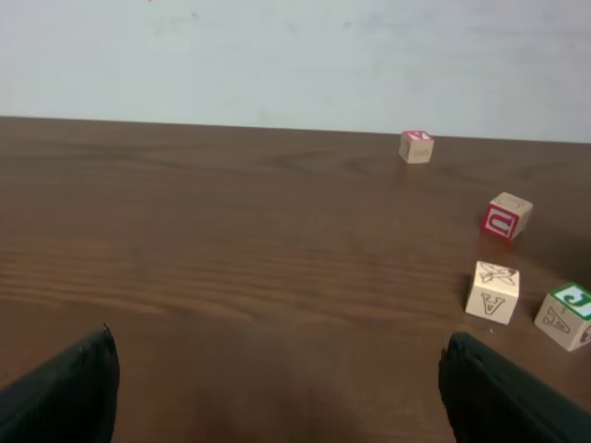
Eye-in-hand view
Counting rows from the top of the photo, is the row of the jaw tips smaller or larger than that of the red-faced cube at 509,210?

The row number is larger for the jaw tips.

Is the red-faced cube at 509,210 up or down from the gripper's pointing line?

In the end effector's frame, pointing straight at the red-faced cube at 509,210 requires the gripper to move down.

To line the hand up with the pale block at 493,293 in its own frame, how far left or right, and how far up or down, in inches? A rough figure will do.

In the gripper's frame, pointing the fingers straight at the pale block at 493,293 calls for a shift of 6in to the right and 5in down.

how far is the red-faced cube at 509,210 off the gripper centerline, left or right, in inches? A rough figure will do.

Compared with the fingertips, the red-faced cube at 509,210 sits off to the side by 8in to the right.

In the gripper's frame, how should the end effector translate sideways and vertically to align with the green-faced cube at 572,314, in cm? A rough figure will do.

The in-plane displacement from the gripper axis to the green-faced cube at 572,314 amounts to 19cm to the right and 12cm down.

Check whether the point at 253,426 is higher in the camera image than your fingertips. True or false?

False.

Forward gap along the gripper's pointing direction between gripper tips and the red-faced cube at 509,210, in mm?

Along the tool axis, the red-faced cube at 509,210 sits beyond the tool tip by 275mm.

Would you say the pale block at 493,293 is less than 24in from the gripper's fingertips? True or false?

true

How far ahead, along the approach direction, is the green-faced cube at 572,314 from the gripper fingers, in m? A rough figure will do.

To be level with the green-faced cube at 572,314, the gripper must still advance 0.16m.

